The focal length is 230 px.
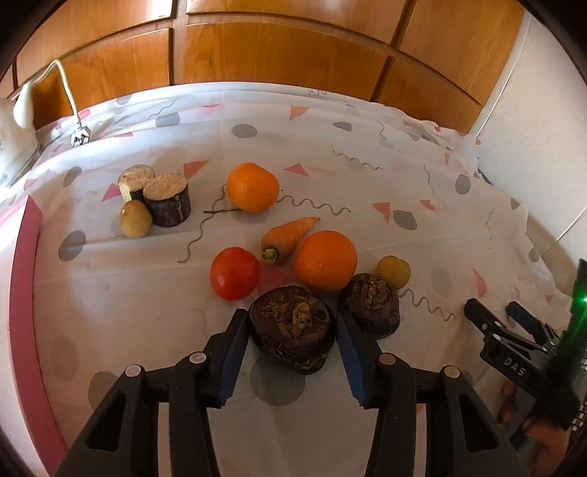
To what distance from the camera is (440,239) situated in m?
0.201

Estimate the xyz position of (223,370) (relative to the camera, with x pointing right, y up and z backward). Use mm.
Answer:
(-24, -41, -70)

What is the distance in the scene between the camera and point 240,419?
9.0 centimetres

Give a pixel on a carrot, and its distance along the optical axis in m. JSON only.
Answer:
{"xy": [287, 234], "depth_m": 0.146}

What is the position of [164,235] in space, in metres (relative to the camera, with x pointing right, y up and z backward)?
(-0.090, 0.014, -0.142)

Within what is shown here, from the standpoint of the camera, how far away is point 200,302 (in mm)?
123

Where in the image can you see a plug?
(79, 137)

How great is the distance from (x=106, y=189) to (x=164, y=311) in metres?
0.142

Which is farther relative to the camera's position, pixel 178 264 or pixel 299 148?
pixel 299 148

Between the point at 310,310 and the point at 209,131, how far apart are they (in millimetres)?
225

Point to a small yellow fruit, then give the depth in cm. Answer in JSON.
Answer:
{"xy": [393, 270], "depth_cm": 14.3}

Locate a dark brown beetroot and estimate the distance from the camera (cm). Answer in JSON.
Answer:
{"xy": [293, 332], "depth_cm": 10.0}

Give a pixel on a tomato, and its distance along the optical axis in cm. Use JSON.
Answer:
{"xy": [234, 273], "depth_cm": 11.7}

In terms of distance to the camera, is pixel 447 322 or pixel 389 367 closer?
pixel 389 367

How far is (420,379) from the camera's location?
0.211 ft

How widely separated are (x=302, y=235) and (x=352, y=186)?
0.097 metres

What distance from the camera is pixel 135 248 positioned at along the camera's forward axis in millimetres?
130

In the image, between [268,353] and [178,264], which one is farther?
[178,264]

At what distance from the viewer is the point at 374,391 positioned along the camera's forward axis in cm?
6.1

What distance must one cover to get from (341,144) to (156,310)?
10.58 inches

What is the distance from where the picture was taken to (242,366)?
108 millimetres

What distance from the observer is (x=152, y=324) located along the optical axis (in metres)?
0.107
